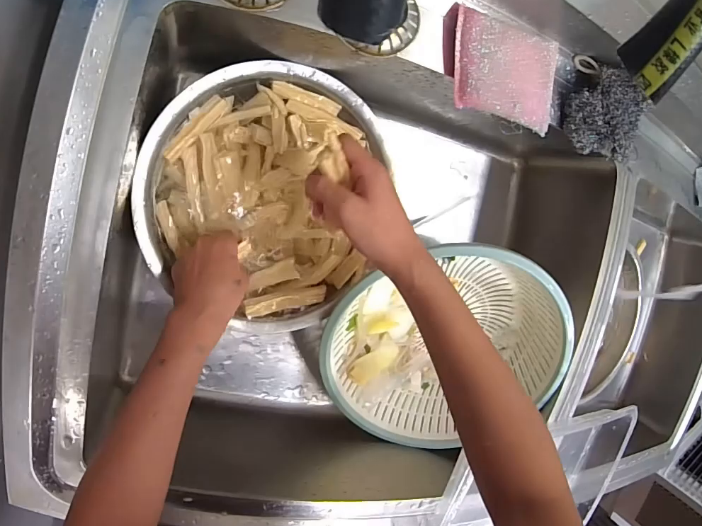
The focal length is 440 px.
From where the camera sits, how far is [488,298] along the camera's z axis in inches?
21.22

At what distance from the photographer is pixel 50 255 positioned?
25.5 cm

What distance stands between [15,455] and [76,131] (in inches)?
11.31

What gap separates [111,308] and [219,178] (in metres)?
0.200

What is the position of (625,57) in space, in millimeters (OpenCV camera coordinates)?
(311, -200, 359)

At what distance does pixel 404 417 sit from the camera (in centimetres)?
56.7

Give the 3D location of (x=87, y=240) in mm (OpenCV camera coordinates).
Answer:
(-187, -14, 270)

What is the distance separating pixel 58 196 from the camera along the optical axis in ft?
0.819

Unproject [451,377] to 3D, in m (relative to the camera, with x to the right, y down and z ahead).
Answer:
(0.077, 0.084, 0.310)

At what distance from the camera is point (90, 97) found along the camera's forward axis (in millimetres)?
247

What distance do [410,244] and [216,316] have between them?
0.168m

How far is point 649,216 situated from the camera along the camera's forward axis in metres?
0.818

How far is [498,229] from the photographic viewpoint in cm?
61.9

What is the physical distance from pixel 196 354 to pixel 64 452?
0.518ft

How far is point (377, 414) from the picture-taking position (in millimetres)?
553

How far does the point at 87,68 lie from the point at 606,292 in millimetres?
574

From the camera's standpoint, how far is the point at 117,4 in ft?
0.783

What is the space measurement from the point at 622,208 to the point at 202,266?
477 millimetres
